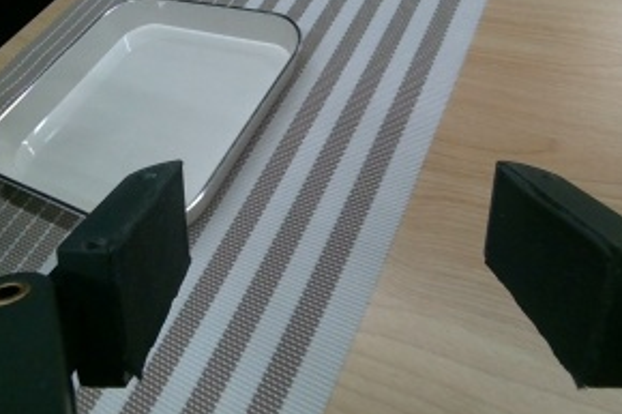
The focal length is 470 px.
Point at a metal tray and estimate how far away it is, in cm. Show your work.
Location: (157, 93)
Endpoints: (71, 207), (204, 4)
Apparent size = sqrt((204 - 71)^2 + (207 - 4)^2) = 243 px
Real size: about 14.7 cm
Depth = focal length * real size / apparent size = 470 * 14.7 / 243 = 28.4 cm
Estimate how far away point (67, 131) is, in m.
0.27
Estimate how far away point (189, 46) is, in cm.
29.9
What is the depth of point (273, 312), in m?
0.18
